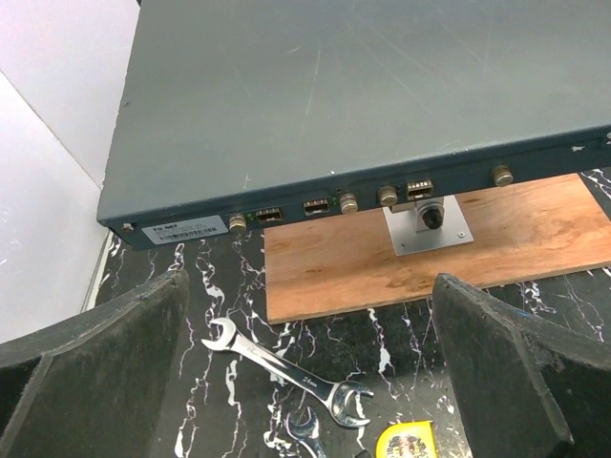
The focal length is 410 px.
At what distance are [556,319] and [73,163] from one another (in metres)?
0.718

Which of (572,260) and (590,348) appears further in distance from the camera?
(572,260)

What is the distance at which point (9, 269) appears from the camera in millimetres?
518

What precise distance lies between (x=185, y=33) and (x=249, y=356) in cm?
34.6

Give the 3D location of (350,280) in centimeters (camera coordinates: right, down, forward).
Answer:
(5.7, 6.4, 51.7)

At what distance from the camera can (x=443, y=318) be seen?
13.7cm

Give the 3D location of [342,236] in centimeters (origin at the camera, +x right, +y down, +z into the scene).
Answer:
(5.0, 1.0, 55.7)

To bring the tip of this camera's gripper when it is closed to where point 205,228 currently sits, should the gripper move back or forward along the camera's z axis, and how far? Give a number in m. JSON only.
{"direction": "forward", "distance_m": 0.110}

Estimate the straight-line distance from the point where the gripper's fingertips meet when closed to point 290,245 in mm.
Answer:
416

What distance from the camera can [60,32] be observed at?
0.523m

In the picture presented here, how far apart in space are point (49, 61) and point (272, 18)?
1.291ft

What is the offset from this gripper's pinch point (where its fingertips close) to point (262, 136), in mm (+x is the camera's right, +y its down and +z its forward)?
(-28, -75, 104)

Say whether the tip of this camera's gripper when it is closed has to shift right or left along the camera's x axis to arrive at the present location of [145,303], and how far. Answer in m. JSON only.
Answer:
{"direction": "left", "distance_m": 0.045}

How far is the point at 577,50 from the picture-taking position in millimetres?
249

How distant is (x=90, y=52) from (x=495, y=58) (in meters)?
0.511

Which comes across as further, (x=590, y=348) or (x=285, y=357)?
(x=285, y=357)

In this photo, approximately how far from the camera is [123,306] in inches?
4.18

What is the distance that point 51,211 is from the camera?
605 millimetres

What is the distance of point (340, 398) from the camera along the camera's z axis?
437 mm

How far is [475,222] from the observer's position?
53.2 cm

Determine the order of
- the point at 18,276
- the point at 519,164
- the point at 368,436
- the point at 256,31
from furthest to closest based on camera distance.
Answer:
the point at 18,276, the point at 368,436, the point at 256,31, the point at 519,164

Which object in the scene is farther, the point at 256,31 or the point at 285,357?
the point at 285,357

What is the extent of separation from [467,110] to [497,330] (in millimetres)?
176

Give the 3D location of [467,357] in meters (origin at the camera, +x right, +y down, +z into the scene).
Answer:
(0.046, 0.037, 0.116)

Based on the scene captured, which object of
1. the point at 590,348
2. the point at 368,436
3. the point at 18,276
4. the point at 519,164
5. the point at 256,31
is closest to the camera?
the point at 590,348

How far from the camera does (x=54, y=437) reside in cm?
7.5

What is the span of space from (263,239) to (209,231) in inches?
13.16
